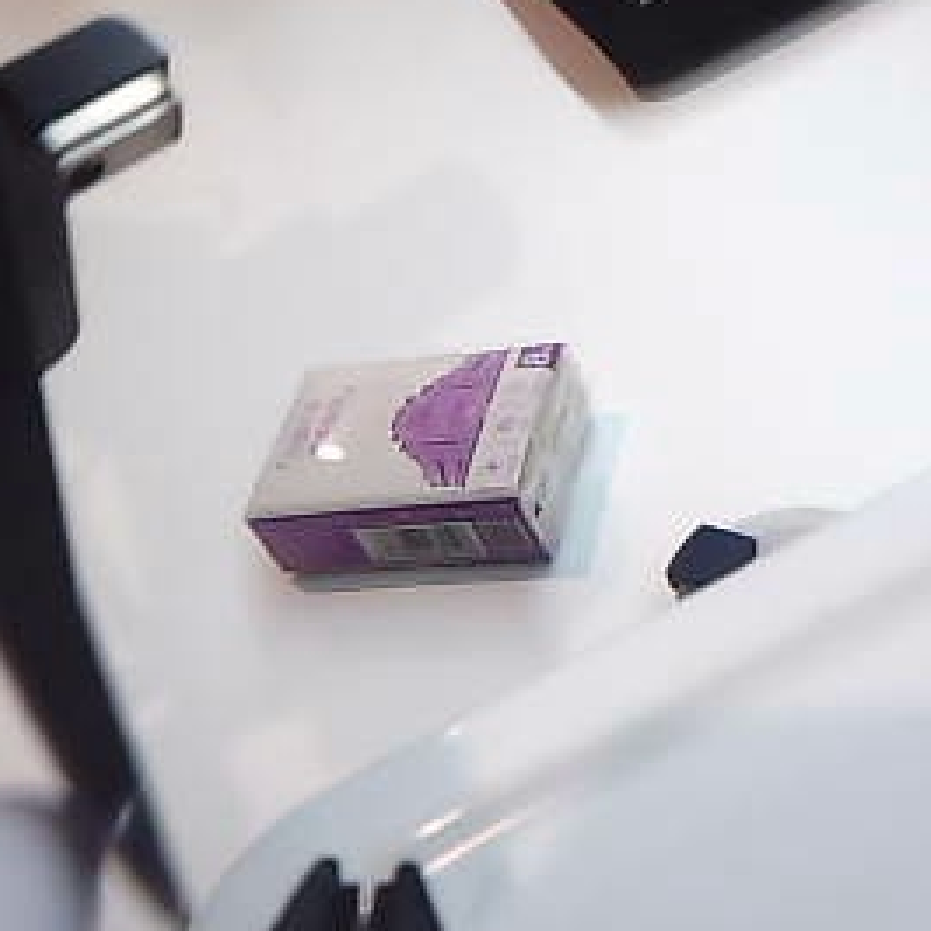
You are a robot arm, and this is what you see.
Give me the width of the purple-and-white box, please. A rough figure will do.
2 inches
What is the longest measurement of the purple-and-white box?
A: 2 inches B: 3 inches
B
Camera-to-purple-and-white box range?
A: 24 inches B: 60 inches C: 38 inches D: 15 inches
D
